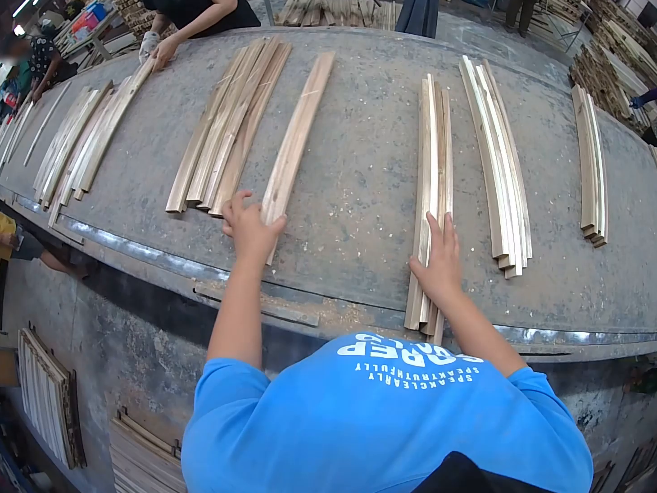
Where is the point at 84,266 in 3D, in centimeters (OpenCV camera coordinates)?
(-176.6, 16.1, 141.5)

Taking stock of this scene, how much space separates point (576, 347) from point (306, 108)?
909 mm

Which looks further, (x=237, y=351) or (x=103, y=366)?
(x=103, y=366)

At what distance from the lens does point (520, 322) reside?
0.491 metres

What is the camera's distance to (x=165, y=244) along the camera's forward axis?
0.591 meters

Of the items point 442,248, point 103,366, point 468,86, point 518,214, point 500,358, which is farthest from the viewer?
point 103,366

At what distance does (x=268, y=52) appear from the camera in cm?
67.3

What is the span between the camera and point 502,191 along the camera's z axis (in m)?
0.506

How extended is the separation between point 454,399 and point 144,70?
1.230 m

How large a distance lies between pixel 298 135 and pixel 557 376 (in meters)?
1.963

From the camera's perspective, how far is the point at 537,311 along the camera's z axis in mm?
492

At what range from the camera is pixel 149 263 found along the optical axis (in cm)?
58.5

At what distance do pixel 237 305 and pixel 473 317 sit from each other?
0.378 meters

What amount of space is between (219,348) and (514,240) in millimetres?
589

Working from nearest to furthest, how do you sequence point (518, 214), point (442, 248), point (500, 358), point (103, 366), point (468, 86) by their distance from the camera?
point (500, 358), point (442, 248), point (518, 214), point (468, 86), point (103, 366)

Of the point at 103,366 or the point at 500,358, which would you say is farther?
the point at 103,366

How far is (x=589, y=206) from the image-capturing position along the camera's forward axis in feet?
1.616

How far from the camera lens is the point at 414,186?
568 millimetres

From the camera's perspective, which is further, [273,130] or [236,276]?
[273,130]

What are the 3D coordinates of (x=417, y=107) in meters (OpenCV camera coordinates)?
(0.226, -0.352, 0.616)

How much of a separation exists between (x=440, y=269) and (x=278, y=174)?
1.187 ft

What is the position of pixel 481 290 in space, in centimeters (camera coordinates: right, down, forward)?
(31.9, 9.5, 51.3)

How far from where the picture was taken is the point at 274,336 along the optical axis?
1.341m
